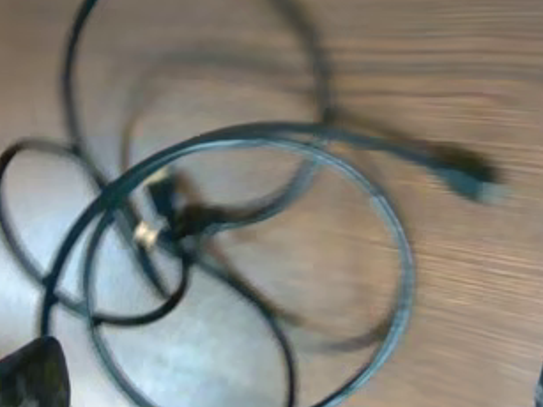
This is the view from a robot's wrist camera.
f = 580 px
farthest of the spot at column 483, row 225 and the spot at column 260, row 390 = spot at column 260, row 390
foreground pick, the spot at column 462, row 361 vs the spot at column 211, row 289 = spot at column 462, row 361
the spot at column 299, row 53 range from camera (centimetres) = 27.8
